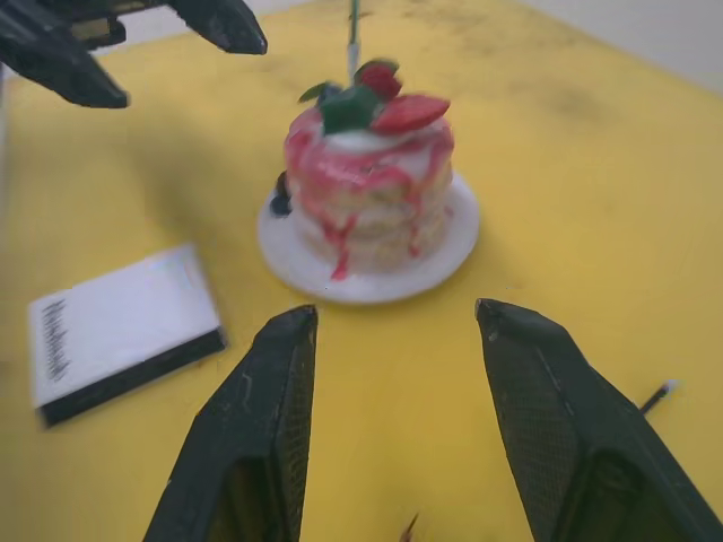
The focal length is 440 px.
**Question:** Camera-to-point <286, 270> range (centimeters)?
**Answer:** Roughly 22.2 centimetres.

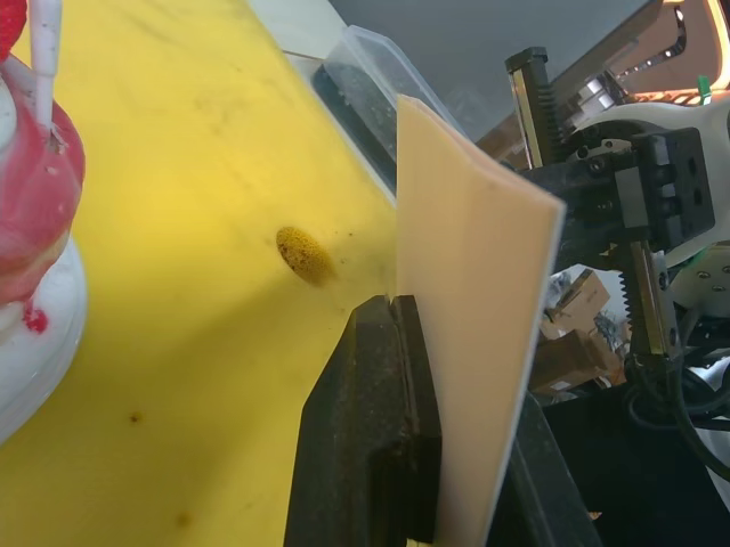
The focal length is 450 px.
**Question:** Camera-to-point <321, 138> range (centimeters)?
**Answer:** Roughly 35.8 centimetres.

